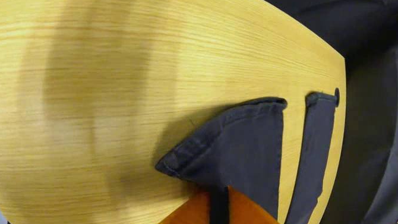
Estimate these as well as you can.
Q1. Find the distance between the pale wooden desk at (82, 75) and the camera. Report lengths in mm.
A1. The estimated depth of the pale wooden desk at (82, 75) from the camera is 100 millimetres.

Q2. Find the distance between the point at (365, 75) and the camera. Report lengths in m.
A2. Relative to the camera, the point at (365, 75) sits at a depth of 0.421 metres.

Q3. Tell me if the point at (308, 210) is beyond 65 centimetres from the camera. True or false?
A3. False.

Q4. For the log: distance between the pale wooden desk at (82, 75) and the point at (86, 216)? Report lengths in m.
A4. Straight-line distance, the pale wooden desk at (82, 75) to the point at (86, 216): 0.110 metres.

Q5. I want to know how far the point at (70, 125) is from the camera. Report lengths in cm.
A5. In camera coordinates, the point at (70, 125) has a depth of 9.8 centimetres.

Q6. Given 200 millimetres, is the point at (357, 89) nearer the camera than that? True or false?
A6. False.

